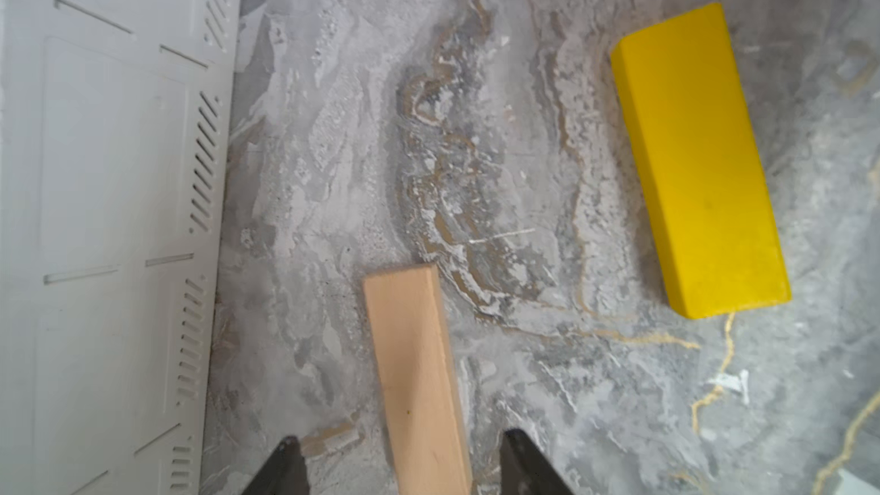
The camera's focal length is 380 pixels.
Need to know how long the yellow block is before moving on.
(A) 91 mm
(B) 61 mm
A
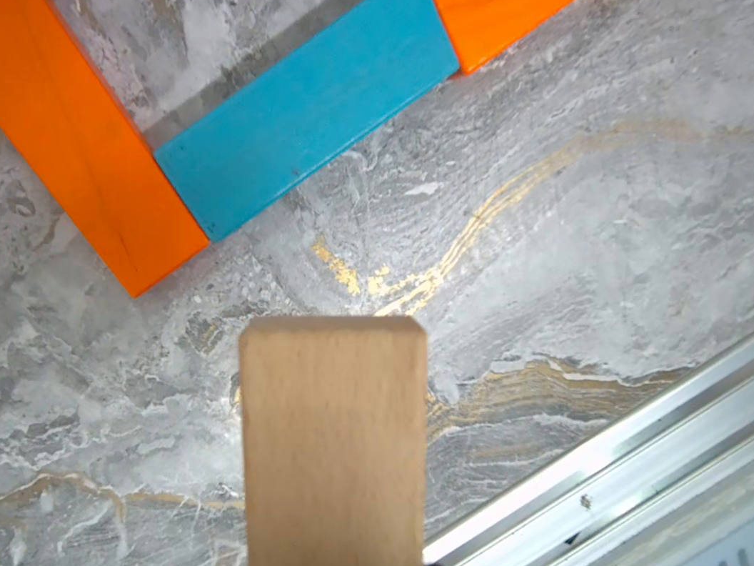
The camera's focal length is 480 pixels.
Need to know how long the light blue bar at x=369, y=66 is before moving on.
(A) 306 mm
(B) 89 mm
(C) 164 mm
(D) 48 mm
B
